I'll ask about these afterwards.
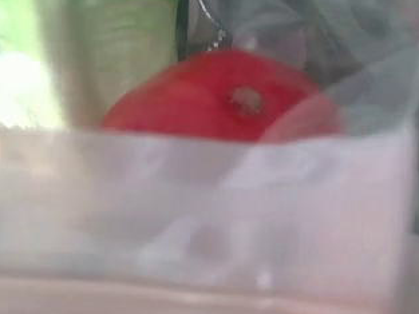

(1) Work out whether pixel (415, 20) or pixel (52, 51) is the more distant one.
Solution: pixel (52, 51)
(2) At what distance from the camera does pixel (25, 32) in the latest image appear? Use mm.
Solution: Close to 171 mm.
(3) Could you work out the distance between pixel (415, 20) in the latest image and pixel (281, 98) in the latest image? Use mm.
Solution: Close to 42 mm.
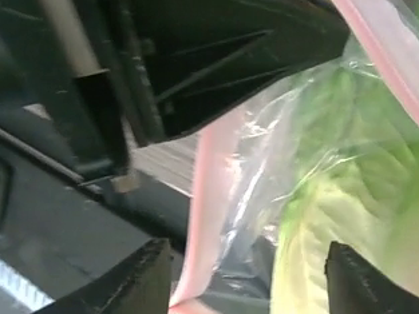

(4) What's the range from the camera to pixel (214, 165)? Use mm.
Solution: Depth: 208 mm.
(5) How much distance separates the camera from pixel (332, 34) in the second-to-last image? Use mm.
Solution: Pixel (332, 34) in the second-to-last image sits about 157 mm away.
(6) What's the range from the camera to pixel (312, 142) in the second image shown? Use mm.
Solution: 197 mm, roughly.
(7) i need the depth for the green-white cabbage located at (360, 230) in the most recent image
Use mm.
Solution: Somewhere near 170 mm.
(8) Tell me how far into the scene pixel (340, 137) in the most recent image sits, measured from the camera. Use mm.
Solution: Maybe 189 mm.
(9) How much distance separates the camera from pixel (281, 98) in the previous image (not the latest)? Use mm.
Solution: It's 137 mm away.
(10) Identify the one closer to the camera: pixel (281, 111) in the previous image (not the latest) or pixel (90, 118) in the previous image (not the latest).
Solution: Pixel (281, 111) in the previous image (not the latest) is in front.
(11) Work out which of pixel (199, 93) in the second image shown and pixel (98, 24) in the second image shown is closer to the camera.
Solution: Pixel (98, 24) in the second image shown is closer to the camera.
